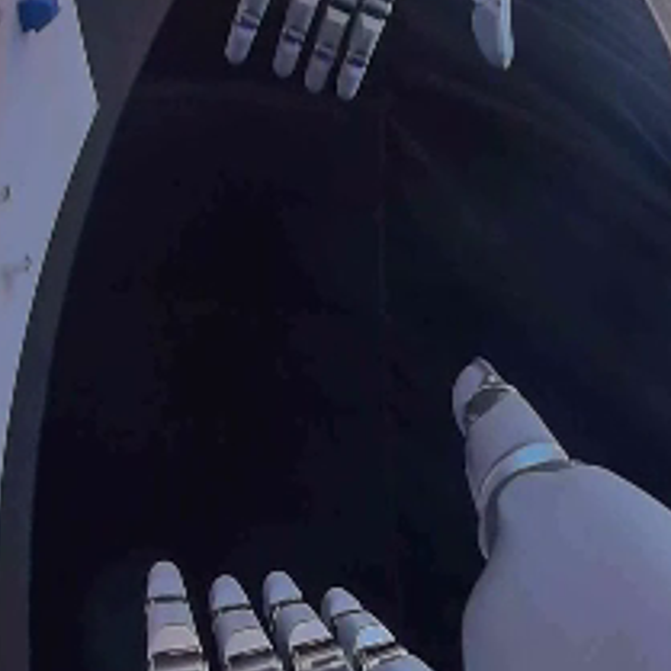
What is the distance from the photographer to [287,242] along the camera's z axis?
605 millimetres

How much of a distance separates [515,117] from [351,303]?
0.568 m

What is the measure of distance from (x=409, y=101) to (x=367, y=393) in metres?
0.497

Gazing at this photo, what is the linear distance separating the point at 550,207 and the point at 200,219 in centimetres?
61.4

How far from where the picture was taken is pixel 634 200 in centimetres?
87.0

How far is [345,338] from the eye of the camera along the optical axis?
55.9 centimetres

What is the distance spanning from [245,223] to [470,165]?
406 mm

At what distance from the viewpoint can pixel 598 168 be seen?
0.877 metres

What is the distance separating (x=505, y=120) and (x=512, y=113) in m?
0.034

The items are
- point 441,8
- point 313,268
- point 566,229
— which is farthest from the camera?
point 441,8

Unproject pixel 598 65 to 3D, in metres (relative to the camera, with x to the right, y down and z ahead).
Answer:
(0.731, -0.716, 1.106)

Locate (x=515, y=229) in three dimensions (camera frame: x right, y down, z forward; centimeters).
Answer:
(30.3, -15.9, 71.8)

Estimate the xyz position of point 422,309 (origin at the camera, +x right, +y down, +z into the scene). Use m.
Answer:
(0.119, -0.030, 0.603)

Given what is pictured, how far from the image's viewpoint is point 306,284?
58.2 cm

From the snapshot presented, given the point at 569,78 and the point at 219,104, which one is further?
the point at 569,78

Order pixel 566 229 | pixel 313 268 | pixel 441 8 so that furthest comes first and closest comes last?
pixel 441 8 > pixel 566 229 > pixel 313 268

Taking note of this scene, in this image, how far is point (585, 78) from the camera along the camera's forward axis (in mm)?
1043

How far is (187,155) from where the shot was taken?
2.093 feet

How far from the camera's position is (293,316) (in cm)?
55.9

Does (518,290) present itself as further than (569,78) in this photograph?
No

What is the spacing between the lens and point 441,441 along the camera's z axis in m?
0.524

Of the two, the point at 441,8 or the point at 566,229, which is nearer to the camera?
the point at 566,229

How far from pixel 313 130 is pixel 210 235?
237 millimetres
